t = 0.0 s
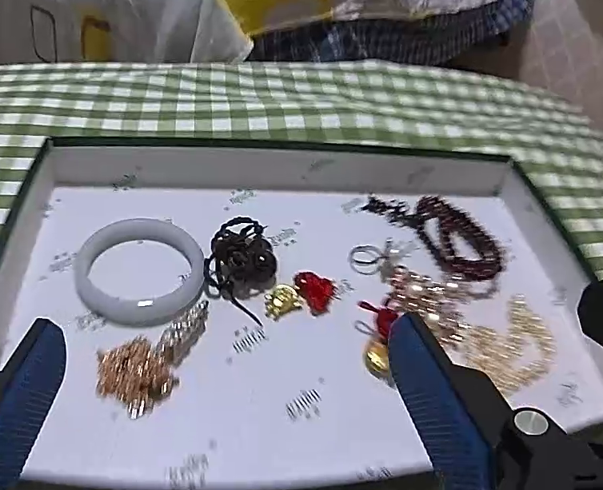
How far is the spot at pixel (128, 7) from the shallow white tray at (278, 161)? approximately 41.6 centimetres
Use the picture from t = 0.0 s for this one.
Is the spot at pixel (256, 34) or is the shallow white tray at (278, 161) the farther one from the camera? the spot at pixel (256, 34)
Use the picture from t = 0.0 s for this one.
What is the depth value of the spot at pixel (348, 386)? approximately 22.5 centimetres
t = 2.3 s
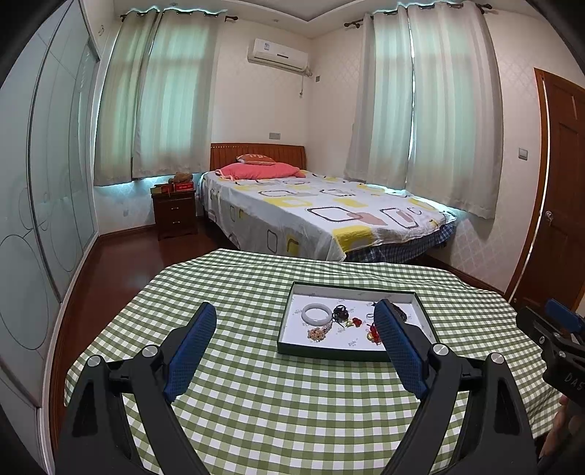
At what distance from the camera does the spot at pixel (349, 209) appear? approximately 117.3 centimetres
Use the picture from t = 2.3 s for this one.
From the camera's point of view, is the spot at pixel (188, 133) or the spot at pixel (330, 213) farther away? the spot at pixel (188, 133)
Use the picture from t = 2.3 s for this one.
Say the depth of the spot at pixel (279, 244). approximately 108.6 centimetres
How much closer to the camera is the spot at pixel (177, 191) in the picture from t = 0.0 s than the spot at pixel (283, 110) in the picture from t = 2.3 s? 236.4 centimetres
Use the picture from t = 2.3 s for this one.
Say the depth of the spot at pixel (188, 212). approximately 207.7 centimetres
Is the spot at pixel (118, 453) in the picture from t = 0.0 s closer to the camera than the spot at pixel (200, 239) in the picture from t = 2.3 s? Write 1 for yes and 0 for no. 1
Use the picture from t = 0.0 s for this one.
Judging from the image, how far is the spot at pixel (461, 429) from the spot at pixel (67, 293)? approximately 20.9 centimetres
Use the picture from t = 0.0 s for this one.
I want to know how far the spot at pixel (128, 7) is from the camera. approximately 56.1 centimetres
